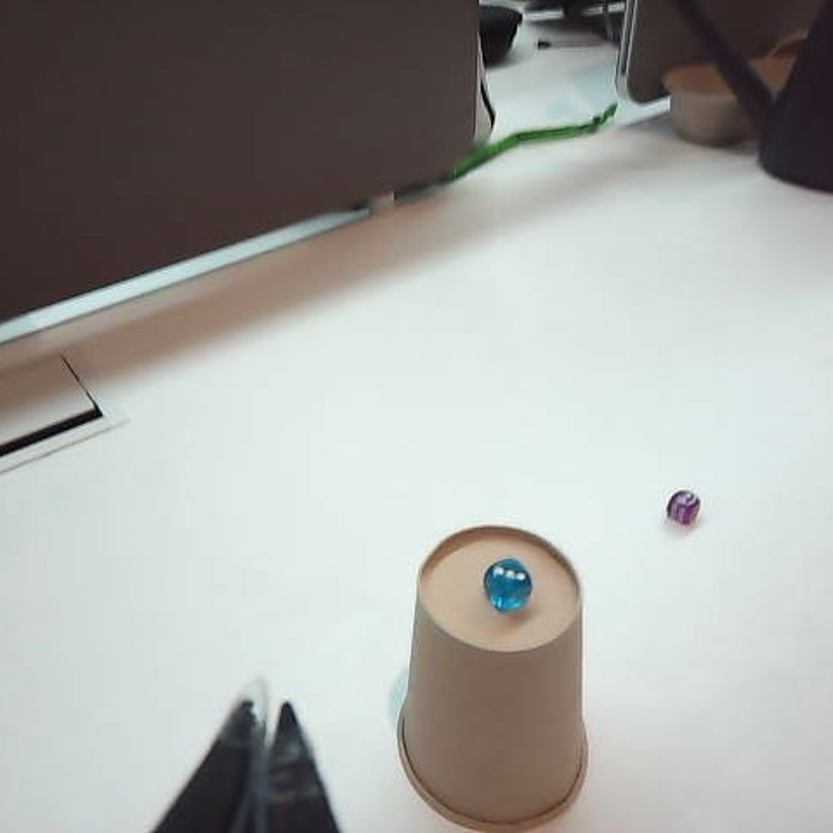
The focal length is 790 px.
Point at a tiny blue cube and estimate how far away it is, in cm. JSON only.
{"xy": [507, 582], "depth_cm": 24.9}
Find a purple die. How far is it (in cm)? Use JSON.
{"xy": [684, 504], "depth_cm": 38.5}
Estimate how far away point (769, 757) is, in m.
0.295
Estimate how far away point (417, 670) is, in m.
0.274
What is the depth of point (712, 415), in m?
0.454
